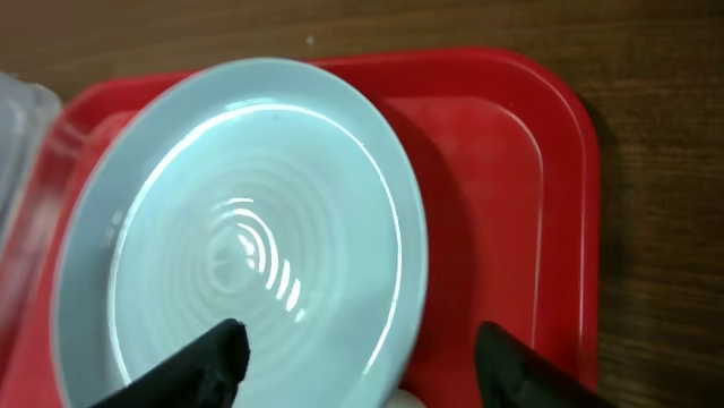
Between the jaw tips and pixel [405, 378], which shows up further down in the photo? Pixel [405, 378]
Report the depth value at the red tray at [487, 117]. 149 mm
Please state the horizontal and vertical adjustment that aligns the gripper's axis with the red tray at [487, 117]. 52 mm to the right / 41 mm up
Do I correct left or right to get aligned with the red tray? Right
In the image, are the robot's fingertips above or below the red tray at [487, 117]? Below
